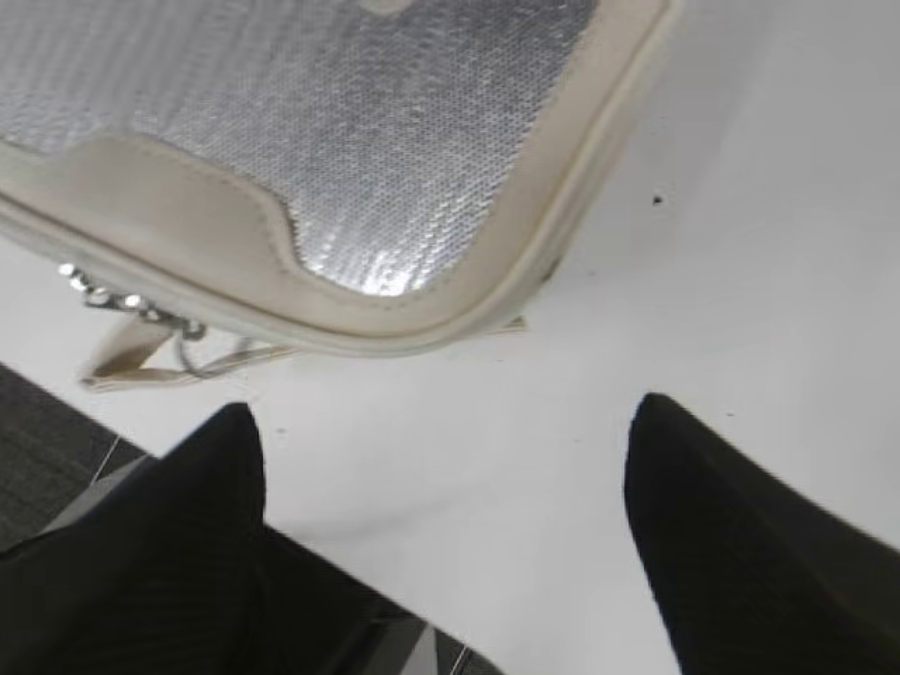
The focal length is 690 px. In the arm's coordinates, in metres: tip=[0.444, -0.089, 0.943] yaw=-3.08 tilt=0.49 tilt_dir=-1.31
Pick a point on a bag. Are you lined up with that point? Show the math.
Bag: pixel (335, 176)
Spot straight below the gripper: (480, 394)
Gap right in the image ≈ -0.027 m
Gap up in the image ≈ 0.058 m
Image right, in the arm's axes = (cos(yaw), sin(yaw)) = (cos(-3.08), sin(-3.08)) = (-0.998, -0.062)
Image up, in the arm's axes = (-sin(yaw), cos(yaw)) = (0.062, -0.998)
Move = gap right × image right + gap up × image up = -0.027 × (-0.998, -0.062) + 0.058 × (0.062, -0.998) = (0.031, -0.056) m
Goal = tip + move = (0.444, -0.089) + (0.031, -0.056) = (0.475, -0.145) m
Distance to move = √(0.031² + (-0.056)²) = 0.064 m
Lined up (within 0.02 m)? 0.064 ≥ 0.02, so no
